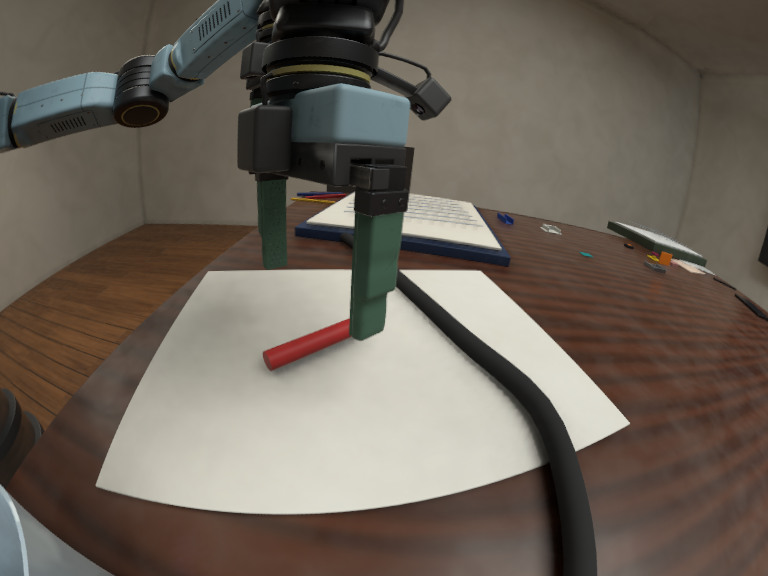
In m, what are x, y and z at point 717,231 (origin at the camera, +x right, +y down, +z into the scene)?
(4.333, -0.734, 2.224)

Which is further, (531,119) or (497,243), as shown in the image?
(531,119)

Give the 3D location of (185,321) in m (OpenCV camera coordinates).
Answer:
(-0.192, 0.032, 0.252)

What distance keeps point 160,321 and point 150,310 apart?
5.729 ft

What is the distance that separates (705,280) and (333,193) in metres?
1.30

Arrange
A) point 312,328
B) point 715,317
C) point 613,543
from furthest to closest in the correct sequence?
point 715,317
point 312,328
point 613,543

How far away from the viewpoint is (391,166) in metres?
0.13

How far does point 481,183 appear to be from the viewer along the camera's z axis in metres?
2.92

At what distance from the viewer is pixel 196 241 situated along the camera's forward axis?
260.2 cm

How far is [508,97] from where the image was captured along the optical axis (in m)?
2.50

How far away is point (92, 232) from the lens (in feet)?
7.16

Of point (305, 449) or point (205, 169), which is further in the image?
point (205, 169)

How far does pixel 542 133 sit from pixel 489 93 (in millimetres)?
705

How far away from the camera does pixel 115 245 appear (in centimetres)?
238.8

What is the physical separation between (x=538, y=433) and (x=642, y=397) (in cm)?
14.0

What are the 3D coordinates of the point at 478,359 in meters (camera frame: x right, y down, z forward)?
(0.078, 0.059, 0.239)

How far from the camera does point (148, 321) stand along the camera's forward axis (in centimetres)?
24.5

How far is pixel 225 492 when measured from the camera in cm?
12.2

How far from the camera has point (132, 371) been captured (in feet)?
0.60

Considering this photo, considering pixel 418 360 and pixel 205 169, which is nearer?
pixel 418 360

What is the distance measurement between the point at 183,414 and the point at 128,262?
287.1cm

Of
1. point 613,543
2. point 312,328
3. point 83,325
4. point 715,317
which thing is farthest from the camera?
point 83,325

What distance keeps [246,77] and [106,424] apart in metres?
0.32
